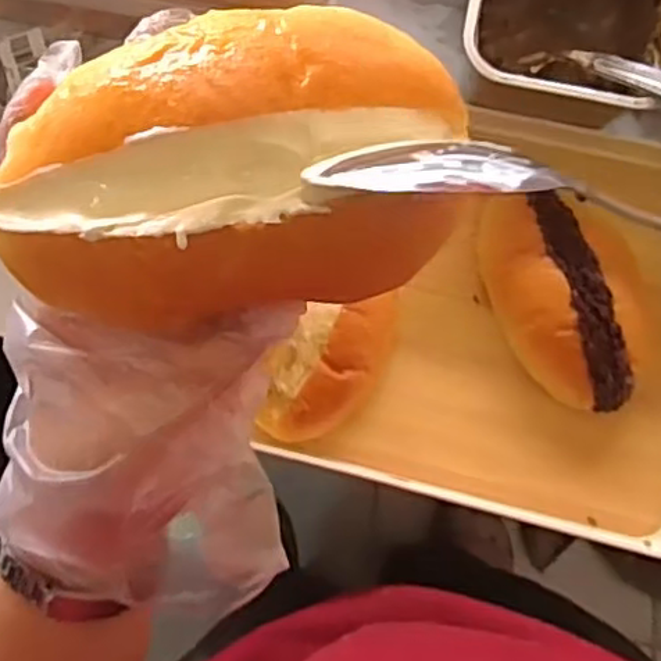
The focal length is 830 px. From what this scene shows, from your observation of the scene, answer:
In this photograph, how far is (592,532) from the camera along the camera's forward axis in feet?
1.63

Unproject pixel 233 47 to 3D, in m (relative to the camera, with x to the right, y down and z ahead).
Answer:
(-0.024, -0.071, 0.197)

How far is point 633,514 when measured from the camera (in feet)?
1.65

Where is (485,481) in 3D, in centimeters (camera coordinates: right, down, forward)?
(8.4, 7.9, 49.5)

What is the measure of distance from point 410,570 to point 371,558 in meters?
0.05

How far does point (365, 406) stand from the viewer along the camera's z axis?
486 millimetres

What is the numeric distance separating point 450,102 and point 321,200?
0.05 metres

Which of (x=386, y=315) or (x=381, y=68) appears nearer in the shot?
(x=381, y=68)

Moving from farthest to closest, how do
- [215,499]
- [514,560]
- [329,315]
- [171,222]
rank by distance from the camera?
[514,560]
[329,315]
[215,499]
[171,222]

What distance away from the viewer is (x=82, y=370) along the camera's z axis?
224 mm

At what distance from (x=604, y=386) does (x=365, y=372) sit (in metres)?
0.13

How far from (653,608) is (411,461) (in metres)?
0.95

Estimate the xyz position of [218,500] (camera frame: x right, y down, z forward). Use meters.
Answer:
(-0.034, 0.048, 0.257)

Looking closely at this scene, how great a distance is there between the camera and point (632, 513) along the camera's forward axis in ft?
1.65

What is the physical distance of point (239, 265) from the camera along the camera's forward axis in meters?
0.20

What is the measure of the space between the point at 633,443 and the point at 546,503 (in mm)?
62

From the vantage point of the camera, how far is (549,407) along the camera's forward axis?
511 mm

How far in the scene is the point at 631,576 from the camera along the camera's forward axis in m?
1.30

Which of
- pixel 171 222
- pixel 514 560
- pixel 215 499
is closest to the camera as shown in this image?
pixel 171 222

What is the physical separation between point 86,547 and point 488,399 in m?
0.30

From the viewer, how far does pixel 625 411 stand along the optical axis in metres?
0.51

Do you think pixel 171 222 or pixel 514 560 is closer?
pixel 171 222

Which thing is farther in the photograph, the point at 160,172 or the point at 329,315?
the point at 329,315
